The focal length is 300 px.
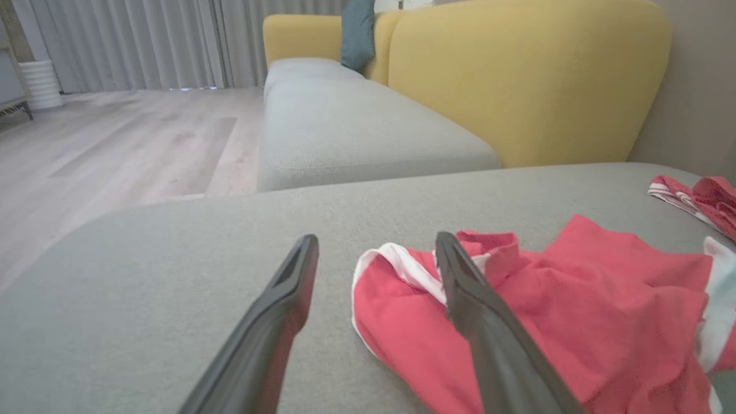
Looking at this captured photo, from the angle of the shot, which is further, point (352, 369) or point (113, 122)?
point (113, 122)

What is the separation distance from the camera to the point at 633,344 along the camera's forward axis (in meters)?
0.153

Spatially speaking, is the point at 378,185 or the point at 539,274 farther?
the point at 378,185

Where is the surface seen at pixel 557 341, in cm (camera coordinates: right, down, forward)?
(11.2, 7.9, 17.0)

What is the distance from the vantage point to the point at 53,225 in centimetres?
98.6

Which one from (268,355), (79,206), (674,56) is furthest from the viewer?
(79,206)

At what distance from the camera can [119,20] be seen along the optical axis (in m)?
2.843

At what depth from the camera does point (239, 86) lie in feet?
11.097

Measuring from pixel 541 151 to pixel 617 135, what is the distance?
194 millimetres

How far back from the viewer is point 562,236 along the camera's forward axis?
0.309m

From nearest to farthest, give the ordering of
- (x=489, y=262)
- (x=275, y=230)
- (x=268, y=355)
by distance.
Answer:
(x=268, y=355), (x=489, y=262), (x=275, y=230)

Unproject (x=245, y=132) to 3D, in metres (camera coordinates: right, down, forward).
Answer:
(-0.773, -0.470, 1.930)

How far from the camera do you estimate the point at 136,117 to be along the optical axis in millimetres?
2216

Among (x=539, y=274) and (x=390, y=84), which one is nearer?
(x=539, y=274)

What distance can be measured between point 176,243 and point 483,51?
858mm

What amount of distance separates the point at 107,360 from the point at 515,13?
0.942 m

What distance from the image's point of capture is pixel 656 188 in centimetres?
41.9

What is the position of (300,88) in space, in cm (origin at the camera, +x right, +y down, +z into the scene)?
(-26.6, -46.9, 120.7)

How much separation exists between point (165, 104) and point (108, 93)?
1.017m

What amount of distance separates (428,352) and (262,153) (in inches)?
25.65

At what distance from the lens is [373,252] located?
25.8 cm

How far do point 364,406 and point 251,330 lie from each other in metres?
0.149

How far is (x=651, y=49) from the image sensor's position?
59.9cm
